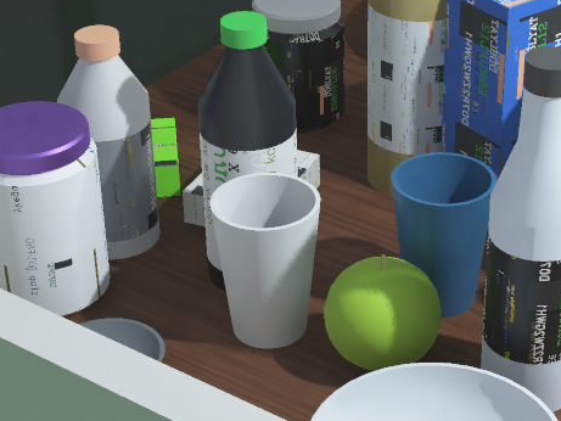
the cup at x=267, y=254 depth from viewpoint ... 91.4 centimetres
the surface at x=341, y=247 camera depth ... 106.3 centimetres
the jar at x=39, y=205 depth estimate ... 94.4 centimetres
line length the jar at x=39, y=205 to the cup at x=267, y=254 ... 15.2 centimetres
closer to camera (the surface at x=476, y=190 vs the surface at x=243, y=5) ... The surface at x=476, y=190
the surface at x=324, y=228 depth value ... 108.6 centimetres
depth reading for the surface at x=259, y=205 ... 96.9 centimetres
